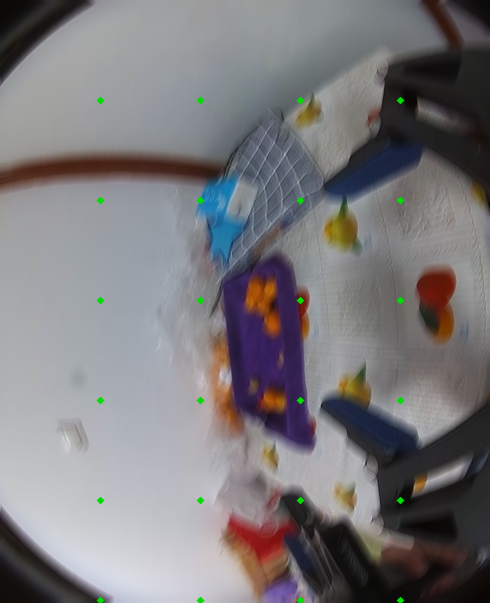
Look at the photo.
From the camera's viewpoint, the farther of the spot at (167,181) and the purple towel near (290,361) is the spot at (167,181).
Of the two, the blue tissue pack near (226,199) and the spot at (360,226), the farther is the blue tissue pack near (226,199).
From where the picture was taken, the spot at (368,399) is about 28.6 centimeters away.
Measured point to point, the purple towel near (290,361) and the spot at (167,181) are 67.4 centimeters apart.
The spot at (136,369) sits 57.9 centimeters from the camera.
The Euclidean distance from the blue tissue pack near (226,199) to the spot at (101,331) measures 48.2 centimeters.
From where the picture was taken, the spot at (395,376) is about 25.4 centimeters away.
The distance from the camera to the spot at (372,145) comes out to 6.6 centimeters.
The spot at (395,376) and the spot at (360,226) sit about 20.9 centimeters from each other.
